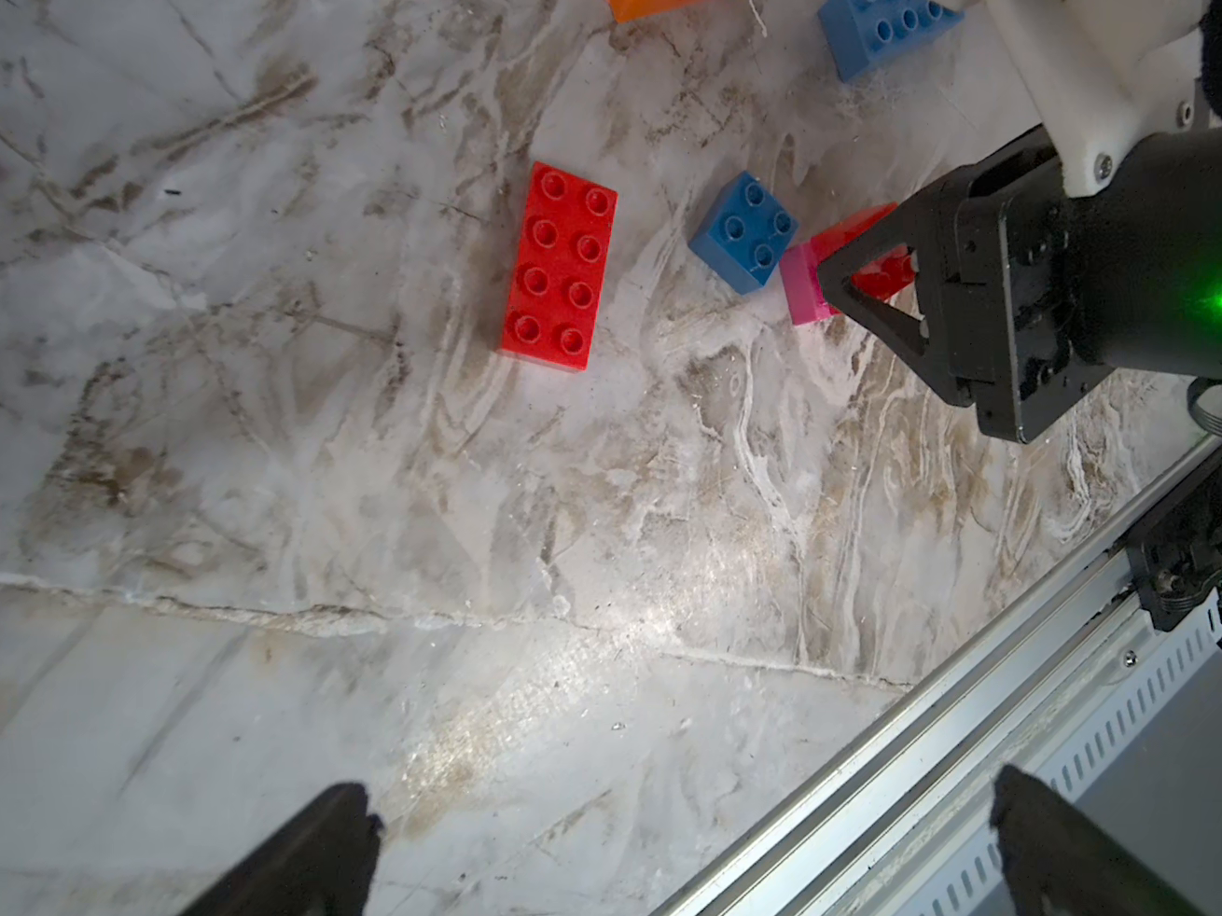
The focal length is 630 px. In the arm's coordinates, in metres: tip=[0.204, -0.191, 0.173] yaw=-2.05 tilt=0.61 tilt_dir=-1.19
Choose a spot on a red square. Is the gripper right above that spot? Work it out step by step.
Red square: at (566, 229)
Going straight down, the gripper lands at: (511, 587)
Error right in the picture ≈ 0.017 m
Error up in the picture ≈ 0.124 m
Picture right, in the arm's axes = (cos(yaw), sin(yaw)) = (cos(-2.05), sin(-2.05)) = (-0.461, -0.887)
Picture up, in the arm's axes = (-sin(yaw), cos(yaw)) = (0.887, -0.461)
Move = error right * picture right + error up * picture up = 0.017 * (-0.461, -0.887) + 0.124 * (0.887, -0.461) = (0.102, -0.072) m
Goal = tip + move = (0.204, -0.191) + (0.102, -0.072) = (0.306, -0.263) m
Length of the move = sqrt(0.102^2 + (-0.072)^2) = 0.125 m
Lined up (within 0.02 m)? 0.125 >= 0.02, so no
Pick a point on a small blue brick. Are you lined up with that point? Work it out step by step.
Small blue brick: at (877, 19)
Going straight down, the gripper lands at: (511, 587)
Error right in the picture ≈ 0.153 m
Error up in the picture ≈ 0.222 m
Picture right, in the arm's axes = (cos(yaw), sin(yaw)) = (cos(-2.05), sin(-2.05)) = (-0.461, -0.887)
Picture up, in the arm's axes = (-sin(yaw), cos(yaw)) = (0.887, -0.461)
Move = error right * picture right + error up * picture up = 0.153 * (-0.461, -0.887) + 0.222 * (0.887, -0.461) = (0.126, -0.238) m
Goal = tip + move = (0.204, -0.191) + (0.126, -0.238) = (0.330, -0.429) m
Length of the move = sqrt(0.126^2 + (-0.238)^2) = 0.269 m
Lined up (within 0.02 m)? 0.269 >= 0.02, so no
